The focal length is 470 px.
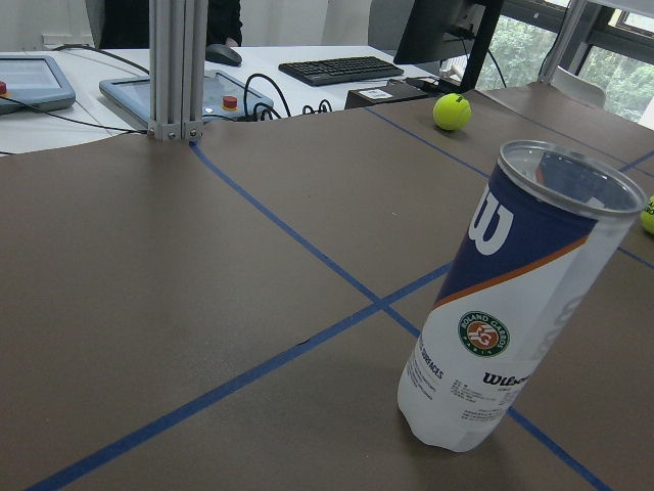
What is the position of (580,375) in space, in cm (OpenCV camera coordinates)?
(23.4, 11.8, 43.6)

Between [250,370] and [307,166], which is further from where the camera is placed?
[307,166]

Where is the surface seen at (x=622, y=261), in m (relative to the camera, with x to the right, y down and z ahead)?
(0.394, 0.018, 0.630)

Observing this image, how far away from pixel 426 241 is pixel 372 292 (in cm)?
13.2

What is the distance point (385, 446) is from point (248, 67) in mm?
1198

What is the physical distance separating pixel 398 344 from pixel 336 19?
7.622 feet

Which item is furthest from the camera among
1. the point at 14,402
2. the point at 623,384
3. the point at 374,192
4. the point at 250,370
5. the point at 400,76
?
the point at 400,76

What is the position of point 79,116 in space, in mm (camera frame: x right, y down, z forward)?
(-455, -241, 870)

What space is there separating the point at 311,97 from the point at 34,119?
626mm

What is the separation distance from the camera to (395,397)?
37.4 cm

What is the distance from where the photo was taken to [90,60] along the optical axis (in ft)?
3.601

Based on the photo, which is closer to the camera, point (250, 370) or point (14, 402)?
point (14, 402)

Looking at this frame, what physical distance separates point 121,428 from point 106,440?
0.037 ft

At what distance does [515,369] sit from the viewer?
0.281 metres

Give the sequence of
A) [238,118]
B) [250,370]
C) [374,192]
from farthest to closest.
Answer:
1. [238,118]
2. [374,192]
3. [250,370]

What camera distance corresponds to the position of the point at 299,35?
2.457 meters

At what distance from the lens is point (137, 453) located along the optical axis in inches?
11.71

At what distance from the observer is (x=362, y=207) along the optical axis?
605 mm

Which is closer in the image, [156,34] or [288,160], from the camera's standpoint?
[156,34]

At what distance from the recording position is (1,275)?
392 millimetres

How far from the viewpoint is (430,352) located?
1.017 ft

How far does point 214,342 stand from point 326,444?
121 mm

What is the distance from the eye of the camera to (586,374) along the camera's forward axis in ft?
1.433
